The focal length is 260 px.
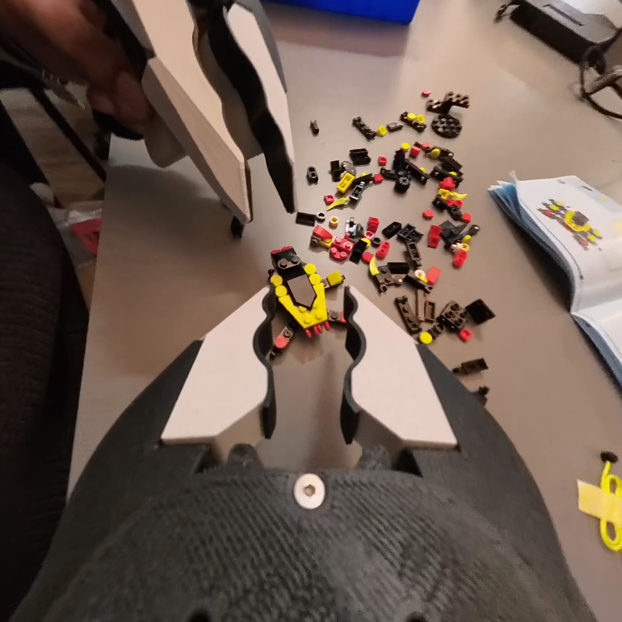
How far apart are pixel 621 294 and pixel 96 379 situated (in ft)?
1.267

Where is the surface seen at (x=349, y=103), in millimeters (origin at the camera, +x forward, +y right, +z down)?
(278, 40, -221)

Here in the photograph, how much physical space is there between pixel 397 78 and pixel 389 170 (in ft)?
0.518

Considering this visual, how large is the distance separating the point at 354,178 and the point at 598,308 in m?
0.219

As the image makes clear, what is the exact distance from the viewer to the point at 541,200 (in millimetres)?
229

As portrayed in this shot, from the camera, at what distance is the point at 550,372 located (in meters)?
0.184

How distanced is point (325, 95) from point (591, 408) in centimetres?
35.9

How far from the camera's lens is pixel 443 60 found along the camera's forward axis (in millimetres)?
324

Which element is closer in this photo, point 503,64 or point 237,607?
point 237,607

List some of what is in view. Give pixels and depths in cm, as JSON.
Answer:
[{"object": "grey table", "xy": [168, 303], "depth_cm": 17.9}, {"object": "model", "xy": [301, 292], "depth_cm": 16.7}]

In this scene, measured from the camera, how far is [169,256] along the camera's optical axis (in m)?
0.192

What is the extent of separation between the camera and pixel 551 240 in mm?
205

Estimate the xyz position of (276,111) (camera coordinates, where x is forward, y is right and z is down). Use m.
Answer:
(0.139, -0.018, -0.106)

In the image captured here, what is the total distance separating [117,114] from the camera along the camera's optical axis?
153 mm

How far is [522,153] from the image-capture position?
271mm

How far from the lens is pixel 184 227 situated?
0.203m

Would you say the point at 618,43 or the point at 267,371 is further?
the point at 618,43

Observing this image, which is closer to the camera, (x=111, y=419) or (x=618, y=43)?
(x=111, y=419)
